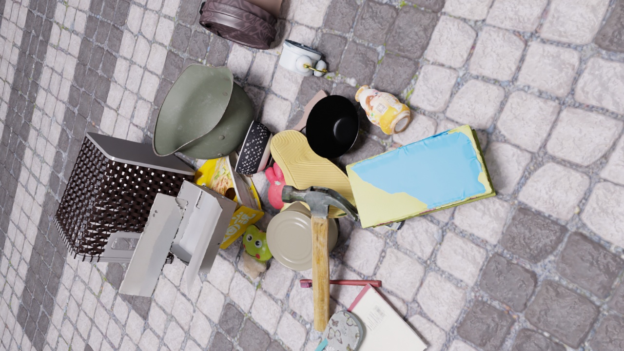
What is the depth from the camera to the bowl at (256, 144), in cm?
98.8
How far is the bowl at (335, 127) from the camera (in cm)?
88.6
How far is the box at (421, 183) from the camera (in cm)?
75.7
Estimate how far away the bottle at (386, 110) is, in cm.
82.6
